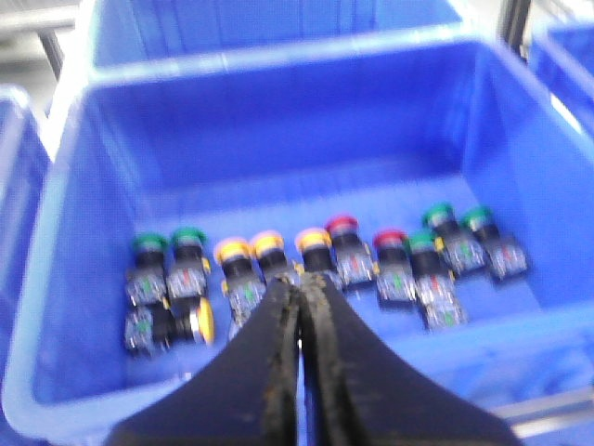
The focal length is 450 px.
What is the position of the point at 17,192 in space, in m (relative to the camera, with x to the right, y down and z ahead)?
(-0.227, -0.008, 0.372)

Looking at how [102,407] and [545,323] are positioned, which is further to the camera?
[545,323]

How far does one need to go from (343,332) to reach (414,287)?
37.1 cm

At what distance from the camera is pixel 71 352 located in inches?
12.21

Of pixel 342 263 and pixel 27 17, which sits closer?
pixel 342 263

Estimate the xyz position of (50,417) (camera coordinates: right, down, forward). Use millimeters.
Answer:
(-130, 113, 241)

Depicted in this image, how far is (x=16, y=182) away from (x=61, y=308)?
131 millimetres

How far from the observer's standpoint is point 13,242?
34.7 centimetres

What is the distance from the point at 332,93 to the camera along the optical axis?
0.50 metres

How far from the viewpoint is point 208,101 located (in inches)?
18.68

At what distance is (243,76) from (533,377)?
366 millimetres

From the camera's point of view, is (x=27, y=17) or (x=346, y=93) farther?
(x=27, y=17)

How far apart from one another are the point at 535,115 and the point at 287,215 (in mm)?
273

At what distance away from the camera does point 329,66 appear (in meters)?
0.47

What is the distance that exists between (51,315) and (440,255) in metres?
0.35

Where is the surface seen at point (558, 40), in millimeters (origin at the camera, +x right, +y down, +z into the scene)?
(283, -176, 499)

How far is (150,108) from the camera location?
1.537 ft

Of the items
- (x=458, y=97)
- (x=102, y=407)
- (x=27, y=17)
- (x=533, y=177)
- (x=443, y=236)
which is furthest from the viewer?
(x=27, y=17)

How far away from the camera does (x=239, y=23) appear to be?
0.76 m

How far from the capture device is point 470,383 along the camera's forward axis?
318 millimetres

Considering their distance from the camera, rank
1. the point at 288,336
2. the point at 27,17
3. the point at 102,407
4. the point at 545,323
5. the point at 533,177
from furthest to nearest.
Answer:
the point at 27,17
the point at 533,177
the point at 545,323
the point at 102,407
the point at 288,336

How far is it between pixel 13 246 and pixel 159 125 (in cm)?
19.3

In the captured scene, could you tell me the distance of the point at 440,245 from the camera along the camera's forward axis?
0.47 m
